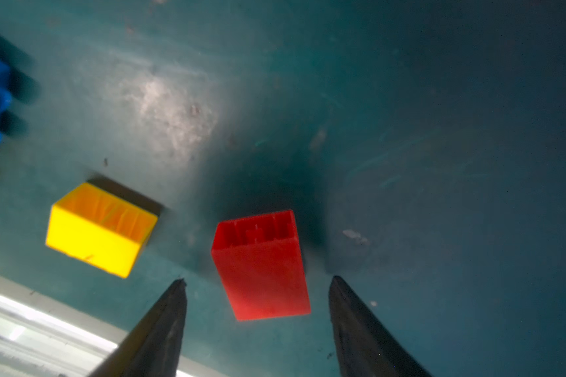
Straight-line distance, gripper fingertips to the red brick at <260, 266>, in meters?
0.020 meters
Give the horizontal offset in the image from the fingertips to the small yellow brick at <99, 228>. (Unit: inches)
left 2.1 inches
